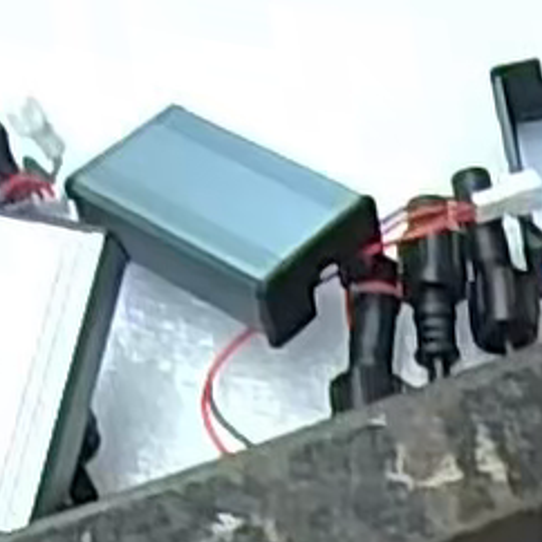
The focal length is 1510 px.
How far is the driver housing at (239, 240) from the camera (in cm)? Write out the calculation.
Opposite edges: (72, 174), (313, 320)
True span ~ 5.0 cm
Span in pixels = sqrt((313 - 72)**2 + (320 - 174)**2) = 282 px
Distance from the camera = focal length * true span / span in pixels = 1510 * 5.0 / 282 = 26.8 cm
